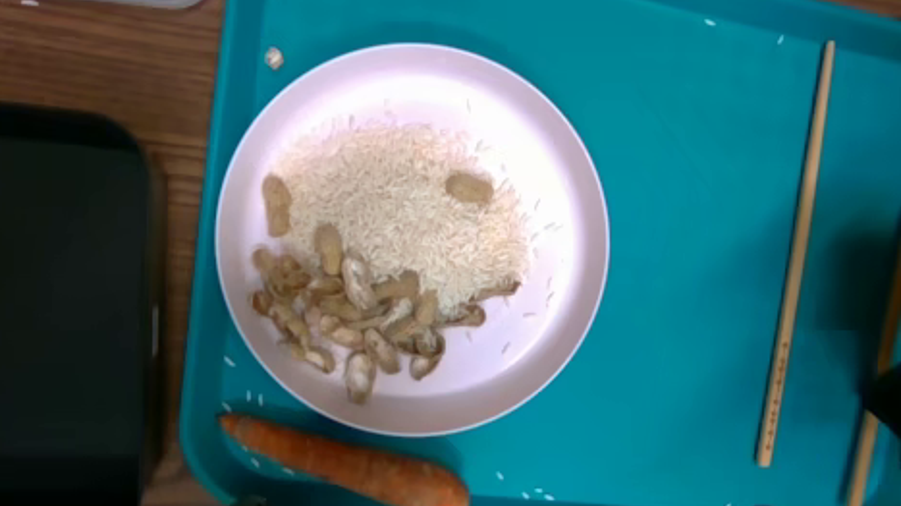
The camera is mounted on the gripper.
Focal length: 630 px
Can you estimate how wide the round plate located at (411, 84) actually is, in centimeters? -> 18.7 cm
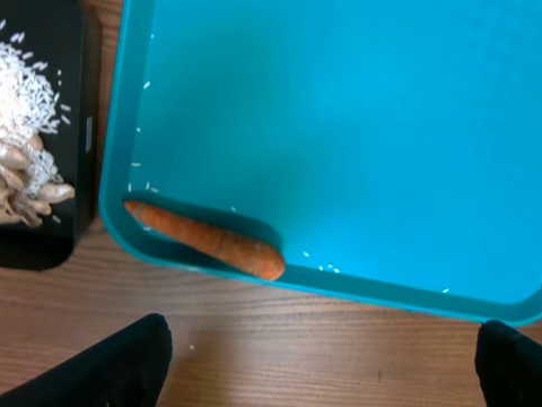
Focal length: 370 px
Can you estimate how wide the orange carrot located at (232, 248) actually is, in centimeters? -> 2.1 cm
